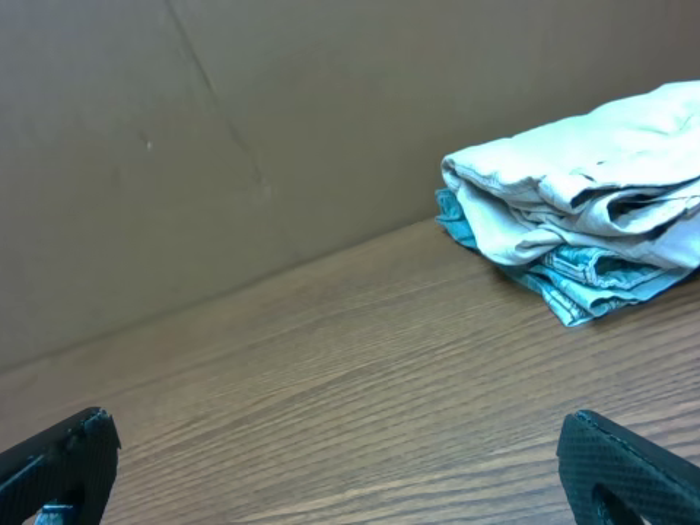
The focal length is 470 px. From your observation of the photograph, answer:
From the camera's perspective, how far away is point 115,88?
516 millimetres

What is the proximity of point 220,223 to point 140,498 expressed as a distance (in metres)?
0.34

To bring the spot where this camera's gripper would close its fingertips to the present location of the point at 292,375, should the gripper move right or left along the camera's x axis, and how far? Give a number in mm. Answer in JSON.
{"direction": "left", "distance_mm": 51}

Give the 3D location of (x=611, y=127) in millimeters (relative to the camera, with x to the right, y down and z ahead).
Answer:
(251, -129, 457)

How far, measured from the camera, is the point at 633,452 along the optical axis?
7.4 cm

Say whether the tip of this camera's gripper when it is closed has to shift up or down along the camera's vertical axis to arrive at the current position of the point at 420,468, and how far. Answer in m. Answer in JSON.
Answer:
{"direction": "down", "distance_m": 0.096}

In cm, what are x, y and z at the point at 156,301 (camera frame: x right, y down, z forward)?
(-27.9, 5.6, 67.4)

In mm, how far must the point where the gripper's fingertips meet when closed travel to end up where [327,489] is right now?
248

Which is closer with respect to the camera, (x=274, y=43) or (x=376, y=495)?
(x=376, y=495)

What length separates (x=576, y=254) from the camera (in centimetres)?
34.7

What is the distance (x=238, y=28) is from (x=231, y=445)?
413mm

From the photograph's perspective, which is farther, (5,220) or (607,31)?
(5,220)

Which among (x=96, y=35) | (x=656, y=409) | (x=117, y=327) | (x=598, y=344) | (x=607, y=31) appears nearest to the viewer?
(x=656, y=409)

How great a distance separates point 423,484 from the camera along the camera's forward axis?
11.41 inches

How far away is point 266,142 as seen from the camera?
56.1cm

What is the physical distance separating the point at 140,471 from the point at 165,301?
1.028 feet

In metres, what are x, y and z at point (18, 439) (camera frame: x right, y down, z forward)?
(-0.384, 0.205, 0.532)

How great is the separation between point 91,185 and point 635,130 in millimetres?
600

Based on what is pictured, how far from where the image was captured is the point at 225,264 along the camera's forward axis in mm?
648

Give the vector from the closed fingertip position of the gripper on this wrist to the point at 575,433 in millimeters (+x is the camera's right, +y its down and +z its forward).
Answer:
(46, -2, -4)

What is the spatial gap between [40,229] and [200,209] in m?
0.22

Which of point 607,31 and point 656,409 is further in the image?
point 607,31

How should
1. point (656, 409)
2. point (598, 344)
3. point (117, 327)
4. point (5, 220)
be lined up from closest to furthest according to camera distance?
1. point (656, 409)
2. point (598, 344)
3. point (5, 220)
4. point (117, 327)

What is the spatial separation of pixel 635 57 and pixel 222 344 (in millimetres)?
573

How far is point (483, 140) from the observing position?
1.904 ft

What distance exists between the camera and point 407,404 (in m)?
0.35

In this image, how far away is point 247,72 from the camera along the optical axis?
1.698ft
